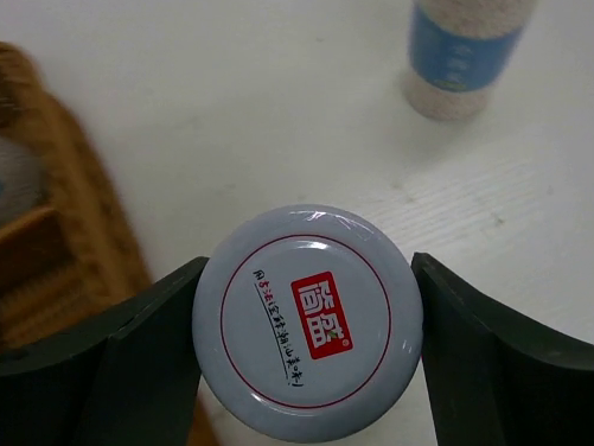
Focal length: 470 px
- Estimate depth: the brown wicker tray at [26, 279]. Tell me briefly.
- Estimated at 0.287 m.
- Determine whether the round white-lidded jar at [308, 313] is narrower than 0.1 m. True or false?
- True
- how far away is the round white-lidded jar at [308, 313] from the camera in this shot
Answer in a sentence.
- I'd estimate 0.115 m.
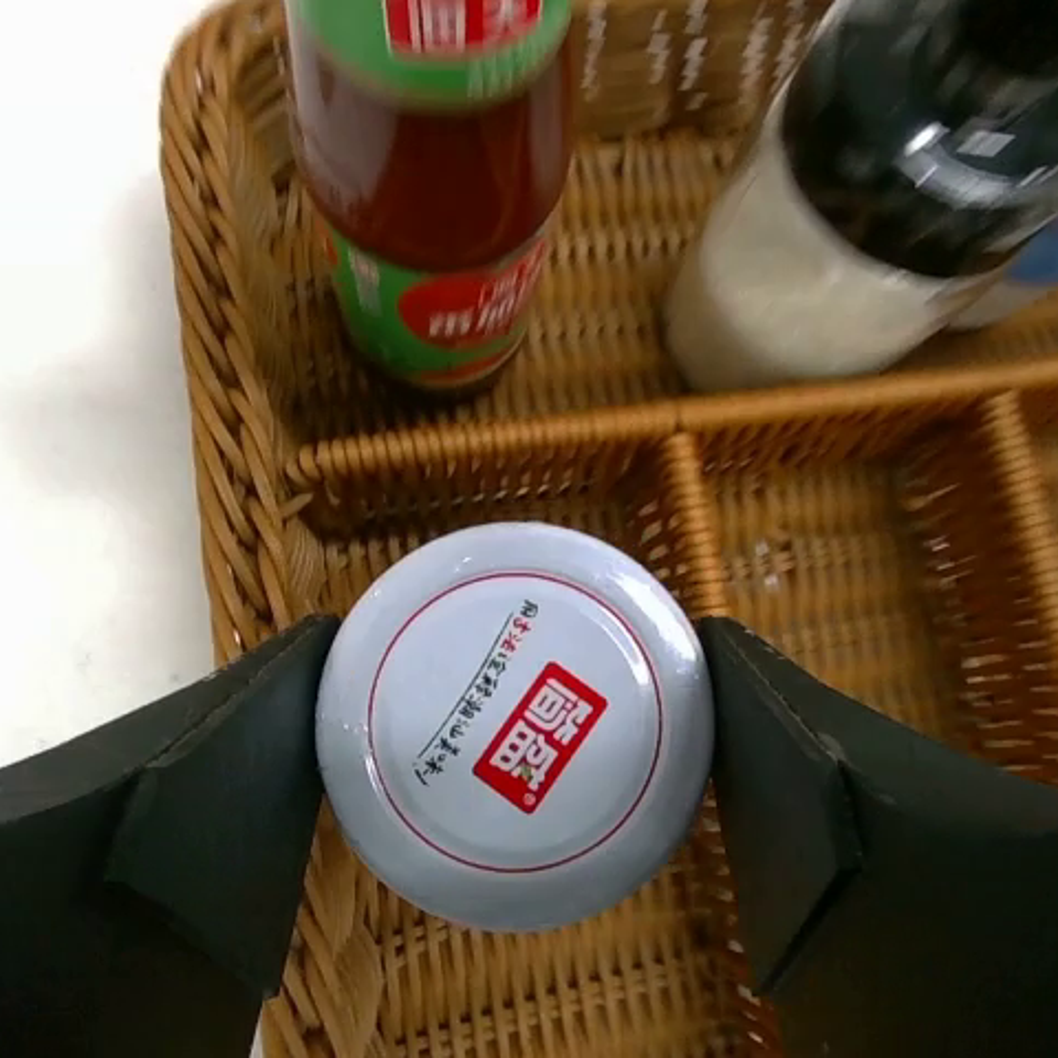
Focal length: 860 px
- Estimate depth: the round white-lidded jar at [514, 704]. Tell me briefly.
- Estimated at 0.129 m.
